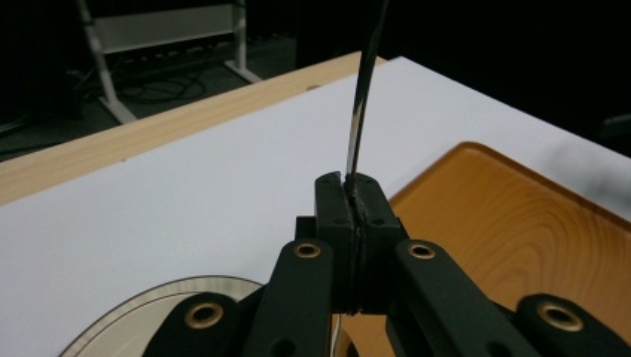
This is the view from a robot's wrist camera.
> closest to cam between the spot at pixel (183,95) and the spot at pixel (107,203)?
spot at pixel (107,203)
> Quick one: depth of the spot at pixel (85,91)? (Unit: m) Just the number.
1.53
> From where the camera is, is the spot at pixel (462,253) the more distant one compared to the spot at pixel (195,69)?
no
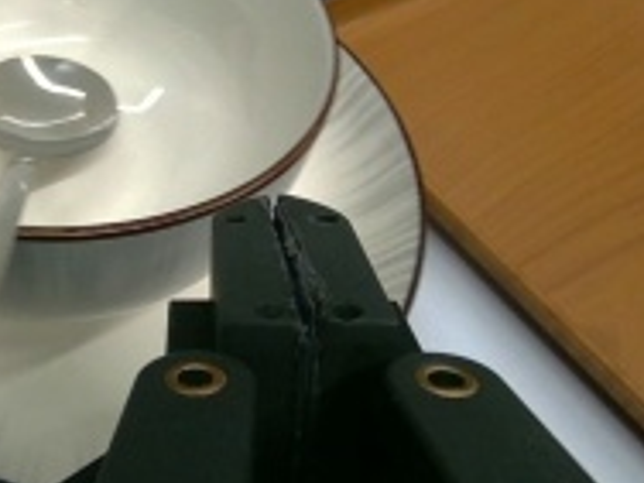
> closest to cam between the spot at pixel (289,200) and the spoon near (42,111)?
spot at pixel (289,200)
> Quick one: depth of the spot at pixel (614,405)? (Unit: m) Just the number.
0.21
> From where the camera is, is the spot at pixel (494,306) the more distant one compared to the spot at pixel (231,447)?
yes
